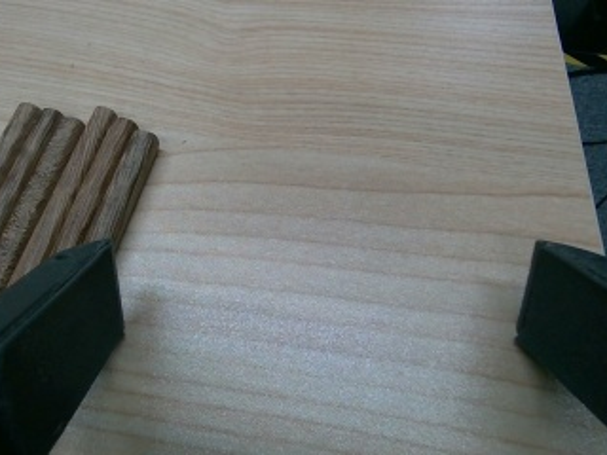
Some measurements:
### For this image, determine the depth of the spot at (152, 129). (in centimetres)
12.1 cm.

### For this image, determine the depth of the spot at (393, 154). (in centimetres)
12.0 cm.

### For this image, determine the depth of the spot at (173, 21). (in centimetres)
14.3 cm.

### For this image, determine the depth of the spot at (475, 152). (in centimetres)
12.2 cm.

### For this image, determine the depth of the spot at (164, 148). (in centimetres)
11.8 cm.

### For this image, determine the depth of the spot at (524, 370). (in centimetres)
9.5 cm.

